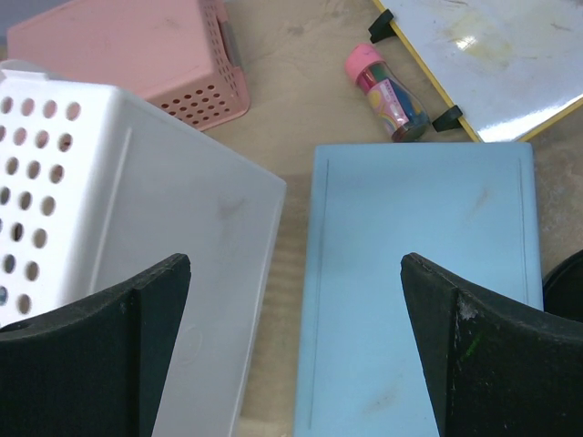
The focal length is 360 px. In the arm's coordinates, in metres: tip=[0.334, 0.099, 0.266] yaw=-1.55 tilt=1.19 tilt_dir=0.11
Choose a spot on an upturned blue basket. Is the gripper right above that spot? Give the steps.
Upturned blue basket: pixel (392, 237)
Going straight down, the gripper lands at: (338, 294)
Gap right in the image ~ 0.048 m
Gap up in the image ~ 0.048 m
Image right, in the arm's axes = (cos(yaw), sin(yaw)) = (cos(-1.55), sin(-1.55)) = (0.021, -1.000)
Image up, in the arm's axes = (-sin(yaw), cos(yaw)) = (1.000, 0.021)
Move = gap right * image right + gap up * image up = 0.048 * (0.021, -1.000) + 0.048 * (1.000, 0.021) = (0.049, -0.047) m
Goal = tip + move = (0.334, 0.099) + (0.049, -0.047) = (0.383, 0.052) m
Distance to move = sqrt(0.049**2 + (-0.047)**2) = 0.068 m
Lined up (within 0.02 m)? 0.068 >= 0.02, so no
